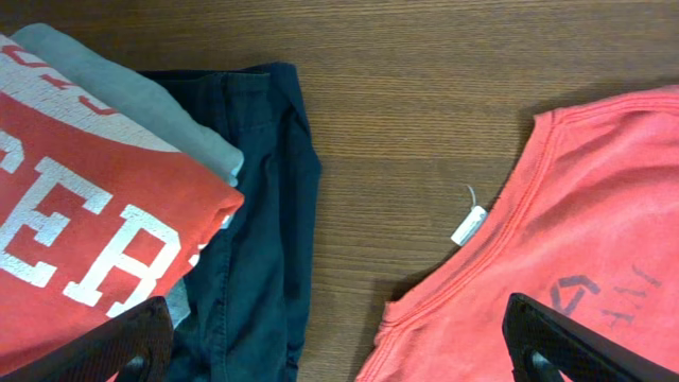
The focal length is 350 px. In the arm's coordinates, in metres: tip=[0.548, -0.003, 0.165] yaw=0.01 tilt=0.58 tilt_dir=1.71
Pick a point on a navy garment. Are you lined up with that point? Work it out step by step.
Navy garment: pixel (239, 337)
Where the gripper would land: (357, 261)
Error right in the image ~ -0.076 m
Error up in the image ~ -0.048 m
Image right, in the arm's axes = (cos(yaw), sin(yaw)) = (cos(0.01), sin(0.01)) = (1.000, 0.010)
Image up, in the arm's axes = (-sin(yaw), cos(yaw)) = (-0.010, 1.000)
Move = error right * image right + error up * image up = -0.076 * (1.000, 0.010) + (-0.048) * (-0.010, 1.000) = (-0.076, -0.049) m
New position = tip + move = (0.548, -0.003) + (-0.076, -0.049) = (0.472, -0.052) m
Length of the move = sqrt((-0.076)**2 + (-0.049)**2) = 0.090 m
Lined up (within 0.02 m)? 0.090 >= 0.02, so no
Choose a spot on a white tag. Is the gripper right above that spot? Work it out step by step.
White tag: pixel (474, 219)
Where the gripper would land: (357, 261)
Error right in the image ~ 0.089 m
Error up in the image ~ 0.033 m
Image right, in the arm's axes = (cos(yaw), sin(yaw)) = (cos(0.01), sin(0.01)) = (1.000, 0.010)
Image up, in the arm's axes = (-sin(yaw), cos(yaw)) = (-0.010, 1.000)
Move = error right * image right + error up * image up = 0.089 * (1.000, 0.010) + 0.033 * (-0.010, 1.000) = (0.089, 0.034) m
New position = tip + move = (0.548, -0.003) + (0.089, 0.034) = (0.637, 0.031) m
Length of the move = sqrt(0.089**2 + 0.034**2) = 0.095 m
Lined up (within 0.02 m)? 0.095 >= 0.02, so no
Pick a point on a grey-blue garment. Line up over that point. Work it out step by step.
Grey-blue garment: pixel (121, 88)
Where the gripper would land: (357, 261)
Error right in the image ~ -0.143 m
Error up in the image ~ 0.107 m
Image right, in the arm's axes = (cos(yaw), sin(yaw)) = (cos(0.01), sin(0.01)) = (1.000, 0.010)
Image up, in the arm's axes = (-sin(yaw), cos(yaw)) = (-0.010, 1.000)
Move = error right * image right + error up * image up = -0.143 * (1.000, 0.010) + 0.107 * (-0.010, 1.000) = (-0.144, 0.106) m
New position = tip + move = (0.548, -0.003) + (-0.144, 0.106) = (0.404, 0.103) m
Length of the move = sqrt((-0.144)**2 + 0.106**2) = 0.179 m
Lined up before moving (within 0.02 m)? 0.179 >= 0.02, so no
